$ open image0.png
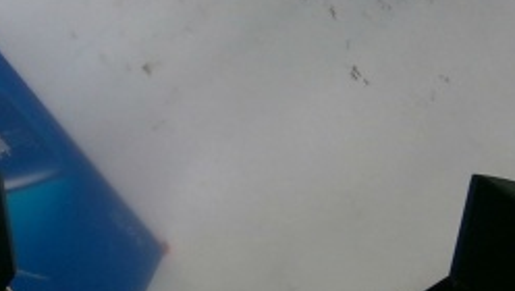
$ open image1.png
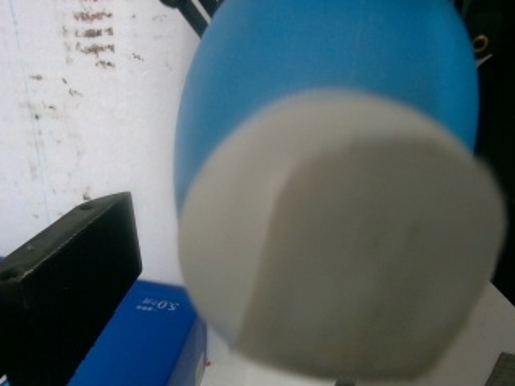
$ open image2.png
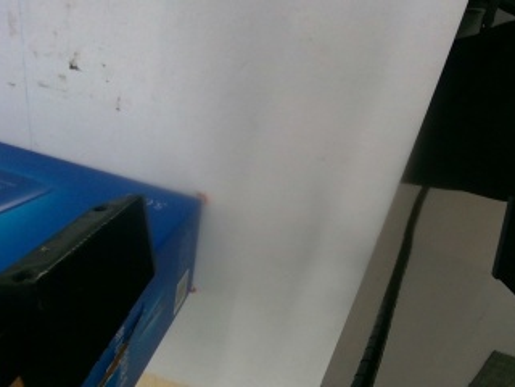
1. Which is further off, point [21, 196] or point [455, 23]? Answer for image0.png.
Point [455, 23].
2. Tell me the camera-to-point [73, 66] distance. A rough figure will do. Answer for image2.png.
27 centimetres.
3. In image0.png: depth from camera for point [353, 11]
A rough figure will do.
32 centimetres.
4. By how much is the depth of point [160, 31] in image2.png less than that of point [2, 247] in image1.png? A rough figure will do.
10 centimetres.
